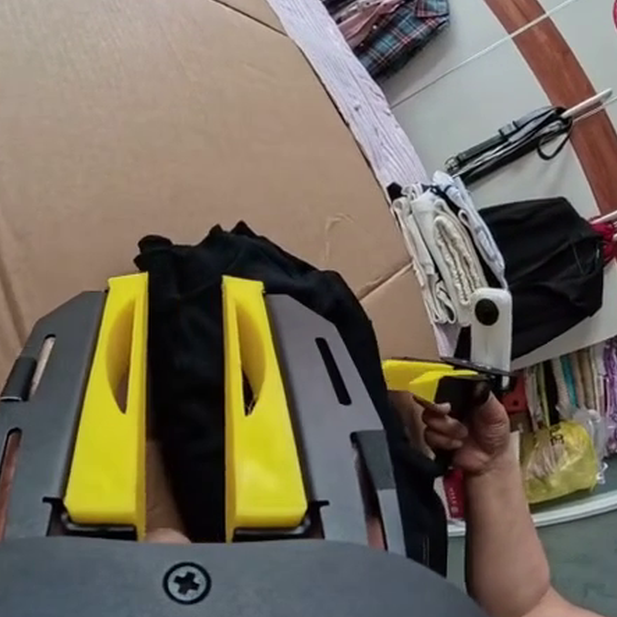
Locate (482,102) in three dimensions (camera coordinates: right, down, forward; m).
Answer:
(1.943, -2.020, 3.684)

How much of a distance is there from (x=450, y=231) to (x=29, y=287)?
5.478ft

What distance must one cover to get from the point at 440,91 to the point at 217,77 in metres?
3.807

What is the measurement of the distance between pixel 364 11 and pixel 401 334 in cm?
373.2

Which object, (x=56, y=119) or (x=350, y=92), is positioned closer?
(x=56, y=119)

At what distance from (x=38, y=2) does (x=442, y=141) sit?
4199 mm

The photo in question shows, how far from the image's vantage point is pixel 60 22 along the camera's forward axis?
0.464 m

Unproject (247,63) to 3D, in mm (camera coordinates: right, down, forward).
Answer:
(-134, -699, 991)

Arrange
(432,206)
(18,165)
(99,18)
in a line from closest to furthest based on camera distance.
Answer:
1. (18,165)
2. (99,18)
3. (432,206)

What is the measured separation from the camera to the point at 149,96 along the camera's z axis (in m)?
0.598

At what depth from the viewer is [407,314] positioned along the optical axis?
131.3 centimetres

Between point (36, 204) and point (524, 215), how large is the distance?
13.611 feet

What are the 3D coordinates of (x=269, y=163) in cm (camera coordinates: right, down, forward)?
(-7.8, -33.3, 87.3)

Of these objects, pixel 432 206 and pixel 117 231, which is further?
pixel 432 206

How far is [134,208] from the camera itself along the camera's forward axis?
0.496 m

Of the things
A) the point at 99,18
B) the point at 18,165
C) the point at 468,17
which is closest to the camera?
the point at 18,165

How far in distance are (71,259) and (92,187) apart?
0.396ft

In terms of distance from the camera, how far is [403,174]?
212.9cm

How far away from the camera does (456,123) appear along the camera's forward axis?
3.857m

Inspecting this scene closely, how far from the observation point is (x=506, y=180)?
12.517 feet

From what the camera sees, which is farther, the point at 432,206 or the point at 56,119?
the point at 432,206

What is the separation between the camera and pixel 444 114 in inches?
152.21

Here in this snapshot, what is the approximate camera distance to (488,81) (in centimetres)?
358.7
